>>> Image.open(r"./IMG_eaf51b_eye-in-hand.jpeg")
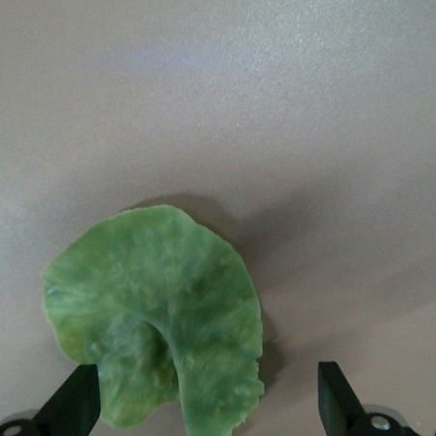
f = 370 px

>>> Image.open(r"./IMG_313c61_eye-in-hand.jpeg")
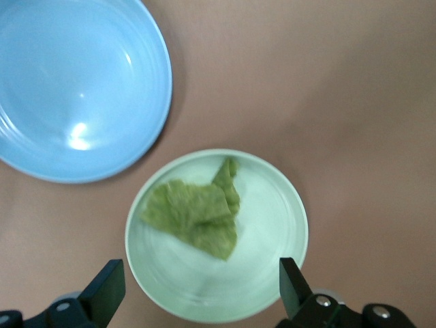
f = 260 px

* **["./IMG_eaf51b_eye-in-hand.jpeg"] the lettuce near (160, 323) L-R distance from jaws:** 2.6 centimeters left
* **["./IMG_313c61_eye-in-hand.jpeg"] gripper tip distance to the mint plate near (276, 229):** 16.1 centimeters
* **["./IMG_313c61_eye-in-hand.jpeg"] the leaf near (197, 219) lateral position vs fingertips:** 1.2 centimeters left
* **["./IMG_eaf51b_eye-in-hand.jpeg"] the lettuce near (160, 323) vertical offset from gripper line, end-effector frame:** 1.2 centimeters up
